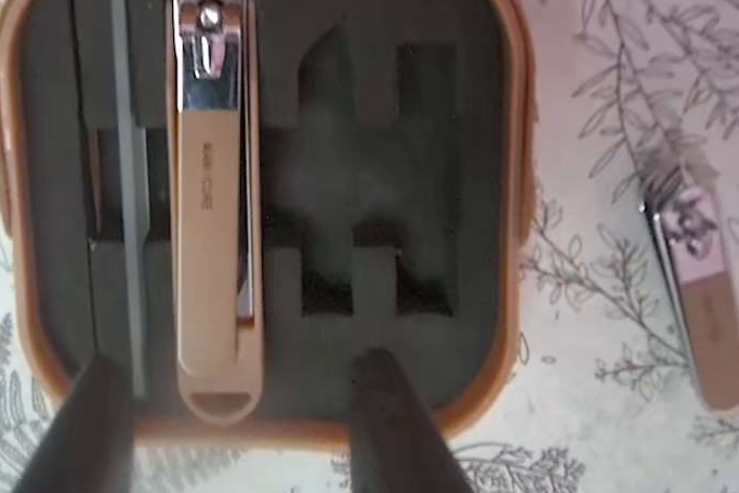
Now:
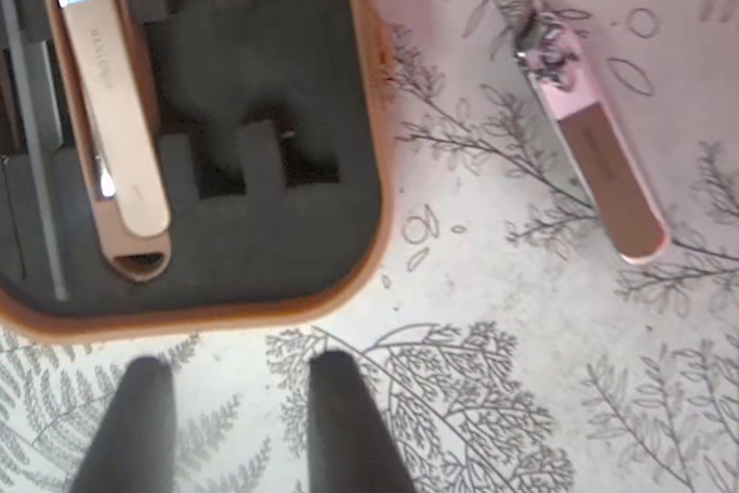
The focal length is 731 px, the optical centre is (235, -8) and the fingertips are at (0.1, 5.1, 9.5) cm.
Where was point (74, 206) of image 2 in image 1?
[160, 301]
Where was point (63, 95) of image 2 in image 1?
[164, 188]
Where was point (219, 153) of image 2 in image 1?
[323, 262]
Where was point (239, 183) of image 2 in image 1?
[345, 301]
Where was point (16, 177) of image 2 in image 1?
[103, 264]
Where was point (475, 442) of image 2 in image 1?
out of view
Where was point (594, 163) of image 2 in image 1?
[705, 325]
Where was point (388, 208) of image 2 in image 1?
[506, 355]
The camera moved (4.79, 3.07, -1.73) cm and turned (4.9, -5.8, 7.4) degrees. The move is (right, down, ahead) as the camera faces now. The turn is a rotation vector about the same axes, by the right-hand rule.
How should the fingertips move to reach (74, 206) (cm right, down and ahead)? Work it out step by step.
Same point in image 1: (160, 301)
Lens distortion: small
With the camera's turn undone = (160, 301) rotated by (-4.9, 5.8, -7.4) degrees = (279, 379)
Shift in x = 279 - 74 = 205 px
Pixels from centre = 279 - 235 = 44 px
Depth = (focal length * move right - pixels from centre * move ahead) / shift = (731 * 4.79 - 44 * (-1.73)) / 205 = (3501.49 - (-76.12)) / 205 = 3577.61 / 205 = 17.5 cm
Right of the camera ~ -3.9 cm
Down from the camera ~ 4.8 cm
From the fingertips = (right, down, depth) - fingertips = (-3.9, 4.8, 17.5) - (0.1, 5.1, 9.5) = (-4.0, -0.3, 8.0) cm
Would closing now pinch that exact spot? no
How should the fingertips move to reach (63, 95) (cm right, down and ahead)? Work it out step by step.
Same point in image 1: (164, 188)
Lens distortion: small
With the camera's turn undone = (164, 188) rotated by (-4.9, 5.8, -7.4) degrees = (268, 259)
Shift in x = 268 - 63 = 205 px
Pixels from centre = 268 - 235 = 33 px
Depth = (focal length * move right - pixels from centre * move ahead) / shift = (731 * 4.79 - 33 * (-1.73)) / 205 = (3501.49 - (-57.09)) / 205 = 3558.58 / 205 = 17.4 cm
Right of the camera ~ -4.1 cm
Down from the camera ~ 2.3 cm
From the fingertips = (right, down, depth) - fingertips = (-4.1, 2.3, 17.4) - (0.1, 5.1, 9.5) = (-4.2, -2.8, 7.9) cm
Would closing now pinch that exact spot? no
